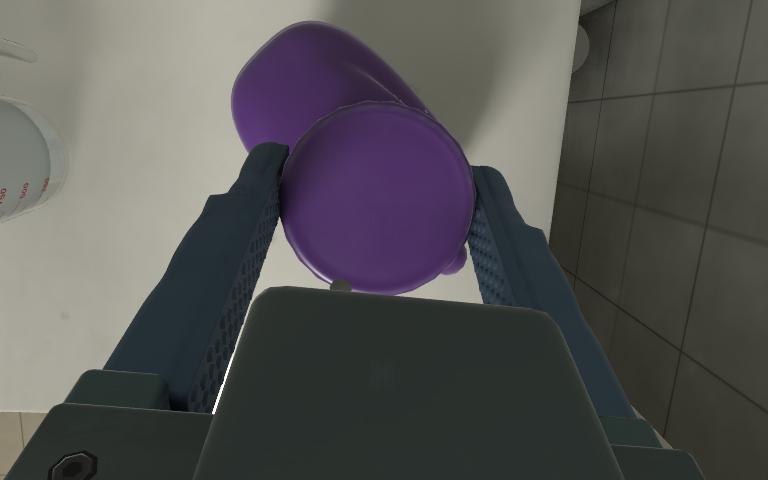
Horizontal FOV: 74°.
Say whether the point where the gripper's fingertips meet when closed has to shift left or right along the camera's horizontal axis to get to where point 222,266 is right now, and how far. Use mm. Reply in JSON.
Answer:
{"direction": "left", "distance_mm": 31}

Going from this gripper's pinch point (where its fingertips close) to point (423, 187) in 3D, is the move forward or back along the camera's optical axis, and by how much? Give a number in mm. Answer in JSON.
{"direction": "back", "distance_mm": 24}

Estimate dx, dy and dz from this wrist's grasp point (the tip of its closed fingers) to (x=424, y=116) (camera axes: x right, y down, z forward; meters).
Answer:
(0.013, -0.013, -0.028)

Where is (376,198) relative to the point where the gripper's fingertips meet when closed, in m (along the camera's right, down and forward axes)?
(0.000, 0.009, -0.024)

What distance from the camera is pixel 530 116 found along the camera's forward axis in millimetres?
461

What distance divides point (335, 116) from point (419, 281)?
53 mm

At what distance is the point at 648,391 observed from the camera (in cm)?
87.9

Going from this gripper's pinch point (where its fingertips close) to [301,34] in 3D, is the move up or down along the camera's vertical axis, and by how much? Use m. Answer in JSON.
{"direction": "up", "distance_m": 0.079}

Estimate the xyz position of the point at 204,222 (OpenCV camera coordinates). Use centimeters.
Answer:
(-4.1, -0.4, 11.6)

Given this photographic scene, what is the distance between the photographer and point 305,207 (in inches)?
5.66

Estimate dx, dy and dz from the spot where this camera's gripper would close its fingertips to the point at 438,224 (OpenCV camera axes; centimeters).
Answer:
(1.8, 1.6, -2.1)

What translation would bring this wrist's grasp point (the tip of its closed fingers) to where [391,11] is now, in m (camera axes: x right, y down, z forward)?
(0.009, -0.175, 0.268)

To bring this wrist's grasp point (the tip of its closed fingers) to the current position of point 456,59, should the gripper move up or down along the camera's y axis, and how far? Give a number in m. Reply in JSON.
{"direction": "up", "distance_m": 0.138}

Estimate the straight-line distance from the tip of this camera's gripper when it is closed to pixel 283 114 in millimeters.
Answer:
91

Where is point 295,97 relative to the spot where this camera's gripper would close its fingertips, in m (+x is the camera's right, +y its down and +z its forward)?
(-0.039, -0.046, 0.068)

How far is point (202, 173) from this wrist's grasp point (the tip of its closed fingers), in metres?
0.335

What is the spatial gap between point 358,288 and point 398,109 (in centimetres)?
5.2

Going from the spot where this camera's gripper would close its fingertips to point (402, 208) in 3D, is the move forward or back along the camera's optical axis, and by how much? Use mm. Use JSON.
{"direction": "back", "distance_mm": 23}

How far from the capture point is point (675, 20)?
0.853 metres

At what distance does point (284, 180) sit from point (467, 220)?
5.3 cm
